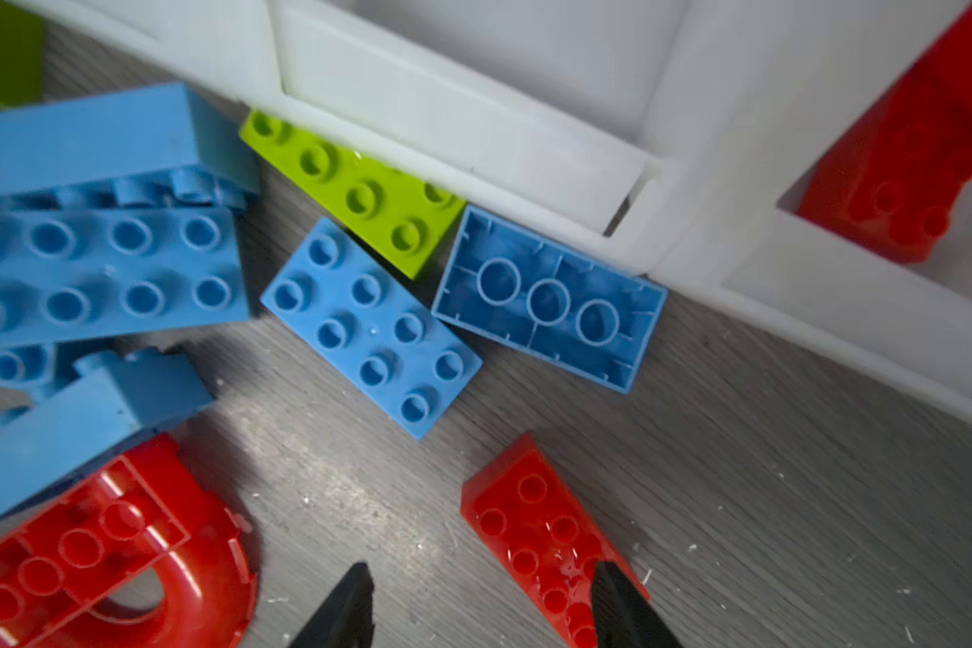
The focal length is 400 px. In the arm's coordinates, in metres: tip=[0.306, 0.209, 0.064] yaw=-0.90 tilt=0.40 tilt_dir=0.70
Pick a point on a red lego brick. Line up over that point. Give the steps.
Red lego brick: pixel (520, 508)
Going straight down, the gripper lands at: (484, 519)
Gap right in the picture ≈ 0.012 m
Gap up in the picture ≈ 0.002 m
Picture right, in the arm's axes = (cos(yaw), sin(yaw)) = (cos(-0.90), sin(-0.90)) = (0.622, -0.783)
Picture up, in the arm's axes = (-sin(yaw), cos(yaw)) = (0.783, 0.622)
Move = gap right × picture right + gap up × picture up = 0.012 × (0.622, -0.783) + 0.002 × (0.783, 0.622) = (0.009, -0.008) m
Target = tip + move = (0.306, 0.209) + (0.009, -0.008) = (0.315, 0.201) m
Distance to move = √(0.009² + (-0.008)²) = 0.012 m
Lined up to begin with (within 0.02 m)? 0.012 < 0.02, so yes
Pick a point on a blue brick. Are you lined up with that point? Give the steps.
Blue brick: pixel (332, 292)
Going straight down, the gripper lands at: (484, 519)
Gap right in the picture ≈ -0.045 m
Gap up in the picture ≈ 0.067 m
Picture right, in the arm's axes = (cos(yaw), sin(yaw)) = (cos(-0.90), sin(-0.90)) = (0.622, -0.783)
Picture up, in the arm's axes = (-sin(yaw), cos(yaw)) = (0.783, 0.622)
Move = gap right × picture right + gap up × picture up = -0.045 × (0.622, -0.783) + 0.067 × (0.783, 0.622) = (0.024, 0.077) m
Target = tip + move = (0.306, 0.209) + (0.024, 0.077) = (0.330, 0.286) m
Distance to move = √(0.024² + 0.077²) = 0.081 m
Lined up (within 0.02 m)? 0.081 ≥ 0.02, so no
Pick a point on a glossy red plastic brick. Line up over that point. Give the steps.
Glossy red plastic brick: pixel (136, 510)
Going straight down, the gripper lands at: (484, 519)
Gap right in the picture ≈ -0.107 m
Gap up in the picture ≈ 0.003 m
Picture right, in the arm's axes = (cos(yaw), sin(yaw)) = (cos(-0.90), sin(-0.90)) = (0.622, -0.783)
Picture up, in the arm's axes = (-sin(yaw), cos(yaw)) = (0.783, 0.622)
Move = gap right × picture right + gap up × picture up = -0.107 × (0.622, -0.783) + 0.003 × (0.783, 0.622) = (-0.064, 0.086) m
Target = tip + move = (0.306, 0.209) + (-0.064, 0.086) = (0.242, 0.295) m
Distance to move = √((-0.064)² + 0.086²) = 0.107 m
Lined up to begin with (within 0.02 m)? 0.107 ≥ 0.02, so no
